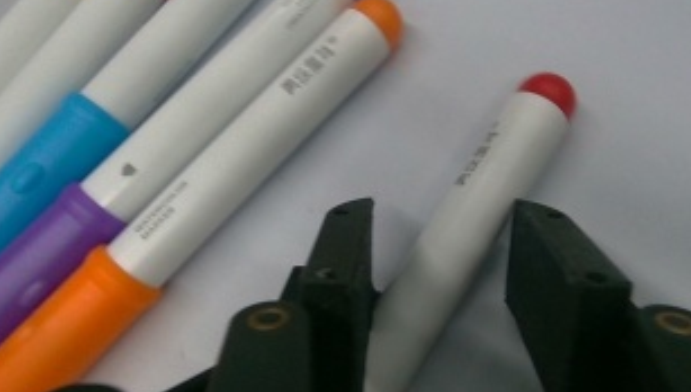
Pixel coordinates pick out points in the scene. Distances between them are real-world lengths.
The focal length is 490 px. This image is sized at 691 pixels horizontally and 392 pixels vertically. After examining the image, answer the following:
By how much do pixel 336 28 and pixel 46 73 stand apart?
0.075 metres

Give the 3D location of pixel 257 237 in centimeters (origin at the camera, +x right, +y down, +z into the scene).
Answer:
(-2.1, 1.0, 12.1)

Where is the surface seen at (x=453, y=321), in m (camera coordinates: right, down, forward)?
(0.025, 0.029, 0.110)

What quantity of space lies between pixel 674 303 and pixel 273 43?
113 millimetres

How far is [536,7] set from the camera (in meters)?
0.130

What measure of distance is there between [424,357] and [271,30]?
0.287 ft

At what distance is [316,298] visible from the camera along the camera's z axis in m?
0.069

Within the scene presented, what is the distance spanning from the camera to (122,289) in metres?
0.110

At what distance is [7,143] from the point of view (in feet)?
0.422

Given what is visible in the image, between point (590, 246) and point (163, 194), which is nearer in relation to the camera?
point (590, 246)

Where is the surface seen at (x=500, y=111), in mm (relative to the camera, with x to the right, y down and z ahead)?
(40, -22, 123)

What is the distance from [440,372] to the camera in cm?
10.6

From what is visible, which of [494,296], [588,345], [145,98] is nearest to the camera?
[588,345]

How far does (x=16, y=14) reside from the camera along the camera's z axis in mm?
140

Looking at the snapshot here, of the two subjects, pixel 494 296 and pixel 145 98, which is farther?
pixel 145 98

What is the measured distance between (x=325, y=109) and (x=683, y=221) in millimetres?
89

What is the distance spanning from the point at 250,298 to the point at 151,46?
70mm

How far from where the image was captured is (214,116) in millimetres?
124

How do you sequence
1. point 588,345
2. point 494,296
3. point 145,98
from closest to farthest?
point 588,345
point 494,296
point 145,98

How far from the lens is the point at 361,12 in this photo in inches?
4.92

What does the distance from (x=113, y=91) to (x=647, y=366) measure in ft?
0.420

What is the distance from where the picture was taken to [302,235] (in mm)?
120

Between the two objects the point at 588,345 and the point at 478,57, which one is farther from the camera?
the point at 478,57
